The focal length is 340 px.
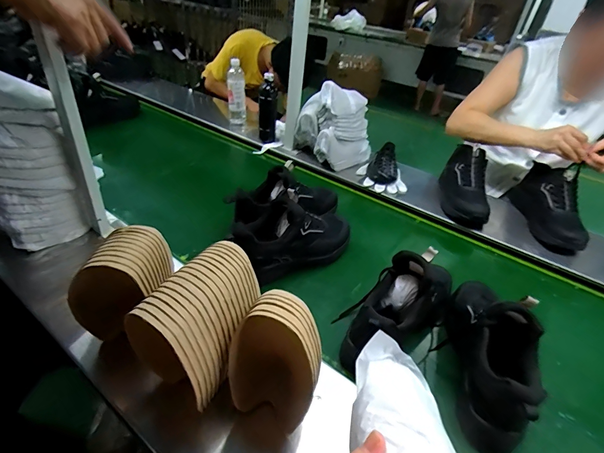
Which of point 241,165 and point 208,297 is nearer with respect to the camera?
point 208,297

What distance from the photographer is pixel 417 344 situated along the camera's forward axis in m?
0.616

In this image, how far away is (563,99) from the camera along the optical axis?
901 mm

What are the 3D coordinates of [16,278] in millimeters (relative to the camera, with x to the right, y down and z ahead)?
(-550, 99, 659)

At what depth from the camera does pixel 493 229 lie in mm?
1083

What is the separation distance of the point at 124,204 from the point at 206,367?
0.688 m

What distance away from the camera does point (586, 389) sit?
0.578 m

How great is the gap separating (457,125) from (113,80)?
4.773 feet

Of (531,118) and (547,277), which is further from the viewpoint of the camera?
(531,118)

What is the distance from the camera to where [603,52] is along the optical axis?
80.1 centimetres

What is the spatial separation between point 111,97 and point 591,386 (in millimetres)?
1508

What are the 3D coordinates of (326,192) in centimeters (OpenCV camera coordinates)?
(6.1, -8.5, 87.0)

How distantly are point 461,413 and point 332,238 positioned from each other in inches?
14.98

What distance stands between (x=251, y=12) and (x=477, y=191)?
1.855 meters

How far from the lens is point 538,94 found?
91.9 centimetres

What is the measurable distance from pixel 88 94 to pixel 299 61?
0.698 m

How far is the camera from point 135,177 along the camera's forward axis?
96.5 centimetres

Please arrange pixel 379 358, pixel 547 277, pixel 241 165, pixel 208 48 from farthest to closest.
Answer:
pixel 208 48, pixel 241 165, pixel 547 277, pixel 379 358

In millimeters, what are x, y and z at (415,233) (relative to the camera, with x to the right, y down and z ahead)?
(290, 18, 877)

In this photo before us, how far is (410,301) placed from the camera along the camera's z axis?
56.6cm

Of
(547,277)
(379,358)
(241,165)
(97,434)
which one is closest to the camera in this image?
(379,358)

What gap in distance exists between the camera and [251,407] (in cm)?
45.8

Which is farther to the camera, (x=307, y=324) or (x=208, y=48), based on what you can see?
(x=208, y=48)
